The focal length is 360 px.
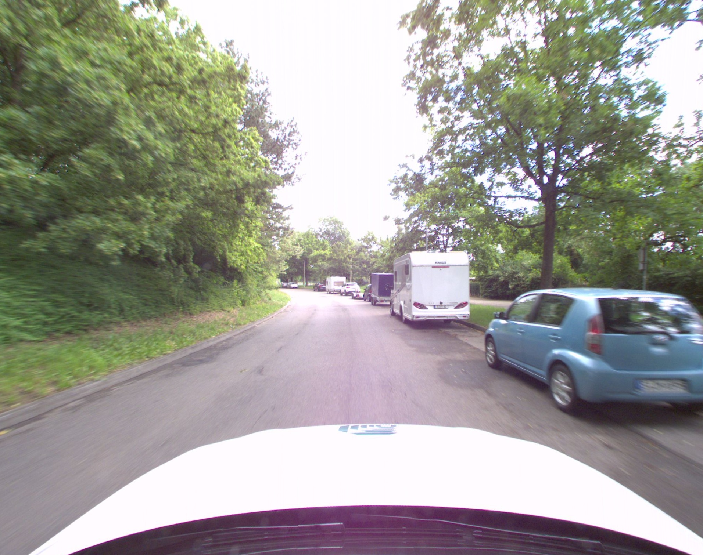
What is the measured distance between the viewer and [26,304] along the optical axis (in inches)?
260

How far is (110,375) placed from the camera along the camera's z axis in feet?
19.6

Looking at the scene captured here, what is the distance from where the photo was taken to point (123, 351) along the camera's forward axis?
23.2 ft

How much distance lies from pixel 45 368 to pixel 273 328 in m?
8.29

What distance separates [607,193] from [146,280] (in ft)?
52.4

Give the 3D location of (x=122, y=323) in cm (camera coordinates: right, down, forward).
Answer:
(-559, 112, 889)

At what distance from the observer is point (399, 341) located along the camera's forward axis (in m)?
9.77

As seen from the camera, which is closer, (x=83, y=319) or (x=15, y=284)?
(x=15, y=284)

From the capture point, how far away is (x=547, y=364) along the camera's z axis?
464 cm

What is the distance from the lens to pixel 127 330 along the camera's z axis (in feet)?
28.3

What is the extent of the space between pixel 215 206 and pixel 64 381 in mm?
6081

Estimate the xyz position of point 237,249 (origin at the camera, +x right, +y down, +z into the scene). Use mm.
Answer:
(-4793, -1138, 15350)

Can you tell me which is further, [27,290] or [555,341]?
[27,290]

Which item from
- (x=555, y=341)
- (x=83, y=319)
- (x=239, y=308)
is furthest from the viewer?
(x=239, y=308)

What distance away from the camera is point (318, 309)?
921 inches

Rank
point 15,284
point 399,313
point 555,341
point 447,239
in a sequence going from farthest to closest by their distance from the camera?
point 447,239 > point 399,313 > point 15,284 > point 555,341

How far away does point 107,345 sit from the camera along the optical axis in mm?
7123

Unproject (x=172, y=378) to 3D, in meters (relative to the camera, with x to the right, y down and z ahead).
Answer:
(-3.11, 1.76, 6.28)

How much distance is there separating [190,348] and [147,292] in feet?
10.9

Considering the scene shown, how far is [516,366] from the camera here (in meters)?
5.67

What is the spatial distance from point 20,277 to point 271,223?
66.5 ft

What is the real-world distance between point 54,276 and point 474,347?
9.64 metres

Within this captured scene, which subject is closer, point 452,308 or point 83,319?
point 83,319
